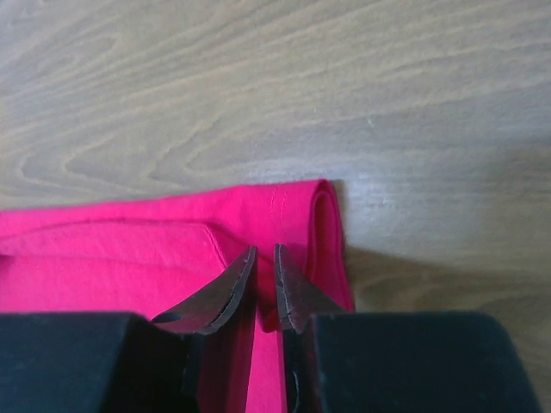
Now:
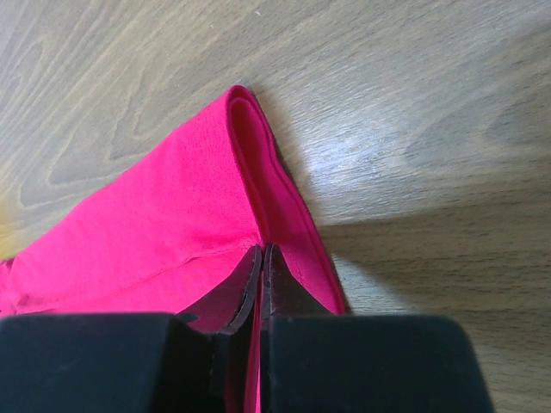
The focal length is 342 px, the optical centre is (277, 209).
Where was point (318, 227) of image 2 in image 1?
hidden
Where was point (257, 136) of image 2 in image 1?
[331, 233]
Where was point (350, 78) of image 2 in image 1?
[445, 220]
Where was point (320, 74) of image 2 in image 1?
[415, 203]
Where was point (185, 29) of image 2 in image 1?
[284, 99]
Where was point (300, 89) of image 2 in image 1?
[389, 207]
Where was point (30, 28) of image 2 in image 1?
[108, 22]
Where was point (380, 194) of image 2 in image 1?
hidden
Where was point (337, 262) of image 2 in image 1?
hidden
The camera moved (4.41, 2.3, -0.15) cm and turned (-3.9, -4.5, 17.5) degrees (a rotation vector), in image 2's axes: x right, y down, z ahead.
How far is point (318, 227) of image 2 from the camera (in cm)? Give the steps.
Same point in image 1: hidden, so can't triangulate
Estimated depth: about 15.0 cm
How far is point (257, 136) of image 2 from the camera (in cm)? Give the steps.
Same point in image 1: (331, 233)
Lens distortion: small
With the camera's turn undone = (331, 233) rotated by (3.9, 4.5, -17.5) degrees = (360, 189)
Disparity in x = 360 - 257 = 103 px
Pixels from centre = 360 - 277 = 83 px
Depth = (focal length * move right - pixels from centre * move ahead) / disparity = (342 * 4.41 - 83 * (-0.15)) / 103 = (1508.22 - (-12.45)) / 103 = 1520.67 / 103 = 14.8 cm
